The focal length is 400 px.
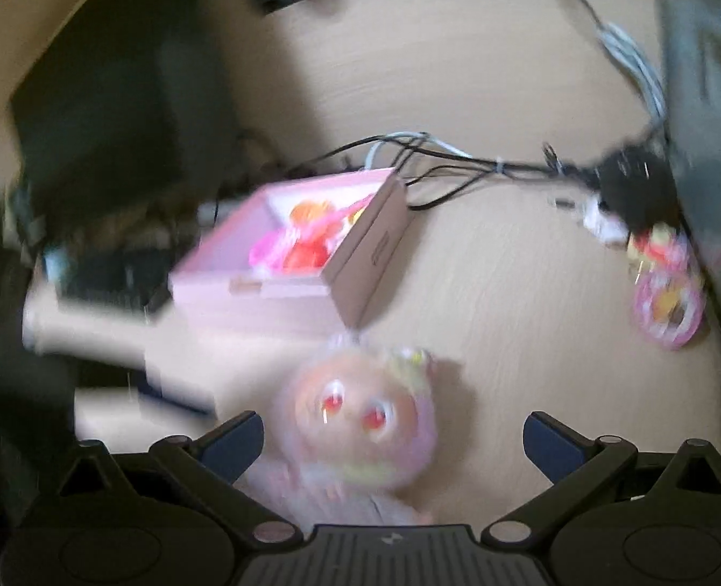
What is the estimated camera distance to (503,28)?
36.2cm

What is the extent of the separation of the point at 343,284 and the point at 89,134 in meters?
0.603

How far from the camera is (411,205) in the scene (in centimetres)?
50.9

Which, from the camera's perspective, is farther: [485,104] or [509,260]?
[485,104]

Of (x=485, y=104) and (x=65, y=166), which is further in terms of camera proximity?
(x=65, y=166)

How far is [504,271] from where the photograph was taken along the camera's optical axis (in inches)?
13.89

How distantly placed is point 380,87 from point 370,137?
0.077 meters

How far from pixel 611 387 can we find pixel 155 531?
0.270 metres

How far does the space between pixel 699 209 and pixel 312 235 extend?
1.293ft

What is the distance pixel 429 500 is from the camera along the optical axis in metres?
0.213

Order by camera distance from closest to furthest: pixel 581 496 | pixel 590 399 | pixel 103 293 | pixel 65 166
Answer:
1. pixel 581 496
2. pixel 590 399
3. pixel 103 293
4. pixel 65 166

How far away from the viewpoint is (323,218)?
486mm

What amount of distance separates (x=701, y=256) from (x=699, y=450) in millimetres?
250

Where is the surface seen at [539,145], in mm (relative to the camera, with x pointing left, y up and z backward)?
(-215, 185, -434)

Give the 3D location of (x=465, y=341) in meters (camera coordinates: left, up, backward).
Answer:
(-0.082, -0.037, -0.303)

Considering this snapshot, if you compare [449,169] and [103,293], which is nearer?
[449,169]

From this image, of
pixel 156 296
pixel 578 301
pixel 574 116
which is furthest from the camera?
pixel 156 296

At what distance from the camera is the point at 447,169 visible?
1.658 ft

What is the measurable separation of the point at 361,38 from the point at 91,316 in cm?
61.0

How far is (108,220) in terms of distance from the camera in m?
0.685

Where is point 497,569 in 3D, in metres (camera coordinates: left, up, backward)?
(-0.018, -0.038, -0.043)

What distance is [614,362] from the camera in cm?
24.0

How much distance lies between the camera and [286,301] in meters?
0.326
